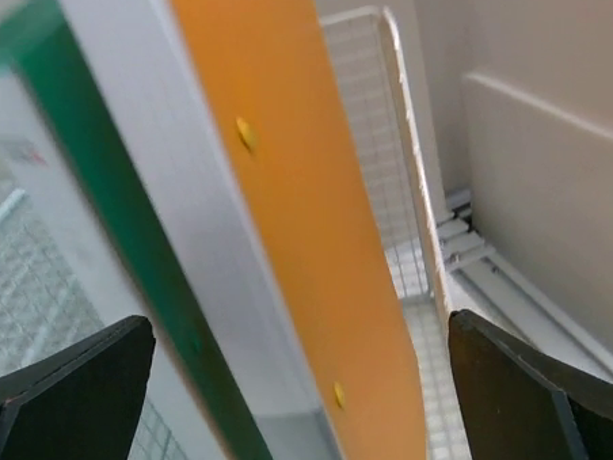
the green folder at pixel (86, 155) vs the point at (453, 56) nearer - The green folder at pixel (86, 155)
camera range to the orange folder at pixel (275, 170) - 14.9 centimetres
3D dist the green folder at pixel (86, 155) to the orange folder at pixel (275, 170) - 4.8 centimetres
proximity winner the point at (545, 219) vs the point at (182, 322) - The point at (182, 322)
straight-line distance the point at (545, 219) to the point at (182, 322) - 38.3 centimetres
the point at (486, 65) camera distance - 47.0 centimetres
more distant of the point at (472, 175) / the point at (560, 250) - The point at (472, 175)
